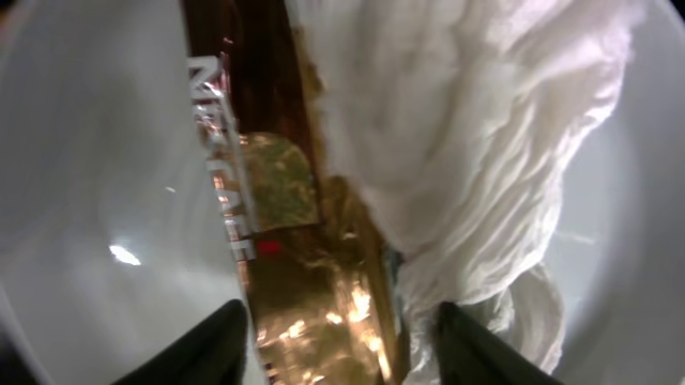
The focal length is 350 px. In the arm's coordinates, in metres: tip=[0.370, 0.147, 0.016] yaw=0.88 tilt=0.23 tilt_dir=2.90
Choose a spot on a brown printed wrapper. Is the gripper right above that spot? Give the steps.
Brown printed wrapper: at (305, 241)
Going straight down, the gripper lands at: (338, 318)
Offset right in the image ≈ -0.008 m
Offset up in the image ≈ 0.025 m
Image right, in the arm's axes = (cos(yaw), sin(yaw)) = (cos(0.88), sin(0.88)) = (0.637, 0.771)
Image up, in the arm's axes = (-sin(yaw), cos(yaw)) = (-0.771, 0.637)
Move = offset right · image right + offset up · image up = -0.008 · (0.637, 0.771) + 0.025 · (-0.771, 0.637) = (-0.024, 0.010) m
New position = tip + move = (0.370, 0.147) + (-0.024, 0.010) = (0.346, 0.157) m
Distance to move = √((-0.024)² + 0.010²) = 0.026 m
Lined up (within 0.02 m)? 0.026 ≥ 0.02, so no
